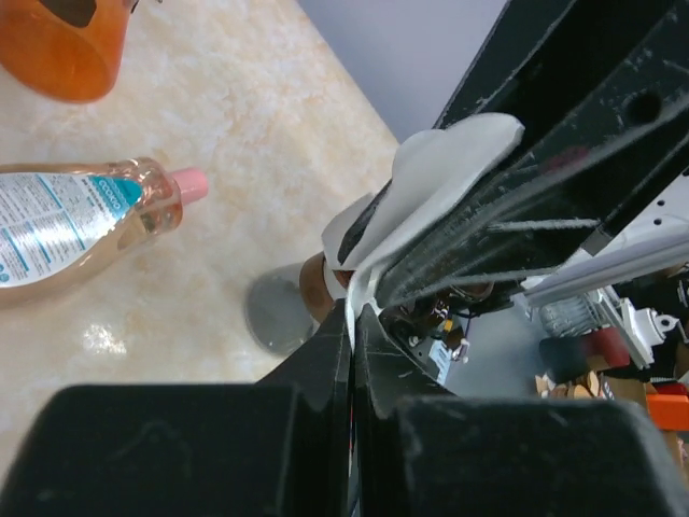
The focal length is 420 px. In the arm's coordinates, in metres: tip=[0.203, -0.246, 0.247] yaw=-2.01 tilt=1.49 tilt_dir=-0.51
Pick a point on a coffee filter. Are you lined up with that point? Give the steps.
Coffee filter: at (441, 172)
Going straight down, the gripper lands at: (352, 313)
Gap right in the image ≈ -0.014 m, ignoring height (the point only appears right of the landing spot because of the viewpoint)
Gap up in the image ≈ 0.020 m
Image right, in the arm's axes = (cos(yaw), sin(yaw)) = (cos(-2.01), sin(-2.01)) = (-0.425, -0.905)
Image up, in the arm's axes = (-sin(yaw), cos(yaw)) = (0.905, -0.425)
Move = gap right × image right + gap up × image up = -0.014 × (-0.425, -0.905) + 0.020 × (0.905, -0.425) = (0.024, 0.004) m
Goal = tip + move = (0.203, -0.246) + (0.024, 0.004) = (0.227, -0.242) m
Length of the move = √(0.024² + 0.004²) = 0.024 m
Lined up (within 0.02 m)? 0.024 ≥ 0.02, so no
